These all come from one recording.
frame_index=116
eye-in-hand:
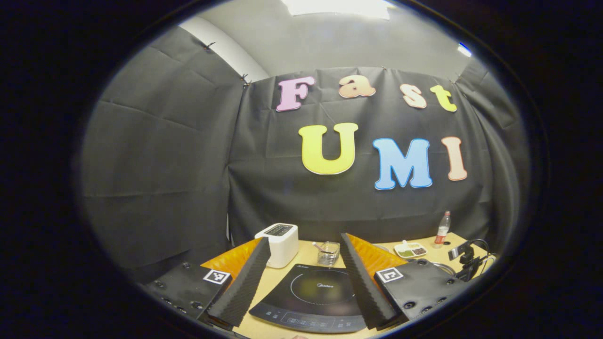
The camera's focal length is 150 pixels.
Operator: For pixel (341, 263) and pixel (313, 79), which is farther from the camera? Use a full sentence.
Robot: Comparing pixel (341, 263) with pixel (313, 79), the object at greater depth is pixel (313, 79).
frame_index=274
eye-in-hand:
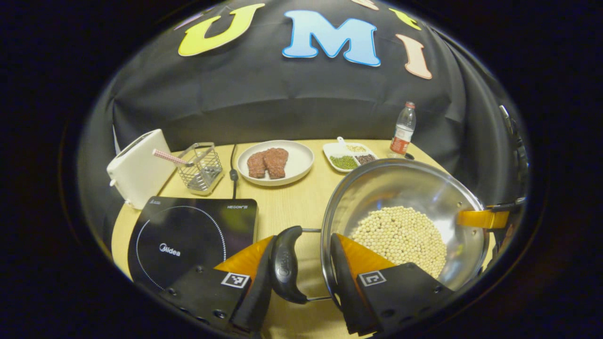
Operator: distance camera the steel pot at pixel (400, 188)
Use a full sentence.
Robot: The camera's distance to the steel pot at pixel (400, 188) comes out to 221 mm.
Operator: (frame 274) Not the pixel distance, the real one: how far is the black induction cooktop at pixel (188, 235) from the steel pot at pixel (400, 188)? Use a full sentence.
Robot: The direct distance between the black induction cooktop at pixel (188, 235) and the steel pot at pixel (400, 188) works out to 369 mm.
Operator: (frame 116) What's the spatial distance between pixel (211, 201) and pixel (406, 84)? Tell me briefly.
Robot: The distance from pixel (211, 201) to pixel (406, 84) is 1646 mm.
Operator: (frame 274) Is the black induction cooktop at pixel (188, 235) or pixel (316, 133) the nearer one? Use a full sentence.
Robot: Checking the black induction cooktop at pixel (188, 235) against pixel (316, 133), the one with less depth is the black induction cooktop at pixel (188, 235).
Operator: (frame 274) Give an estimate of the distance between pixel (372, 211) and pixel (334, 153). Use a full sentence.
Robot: The real-world distance between pixel (372, 211) and pixel (334, 153) is approximately 273 mm.
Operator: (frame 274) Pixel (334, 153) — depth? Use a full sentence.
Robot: From where the picture was taken, pixel (334, 153) is about 454 mm away.
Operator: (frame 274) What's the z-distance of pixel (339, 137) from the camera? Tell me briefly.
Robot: From the lens, pixel (339, 137) is about 547 mm away.
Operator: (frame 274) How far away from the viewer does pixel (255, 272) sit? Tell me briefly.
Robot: Pixel (255, 272) sits 71 mm from the camera.
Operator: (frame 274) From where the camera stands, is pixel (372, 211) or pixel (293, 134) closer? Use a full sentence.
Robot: Out of pixel (372, 211) and pixel (293, 134), closest to the camera is pixel (372, 211).
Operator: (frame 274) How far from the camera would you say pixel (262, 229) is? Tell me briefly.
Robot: The z-distance from the camera to pixel (262, 229) is 254 mm.
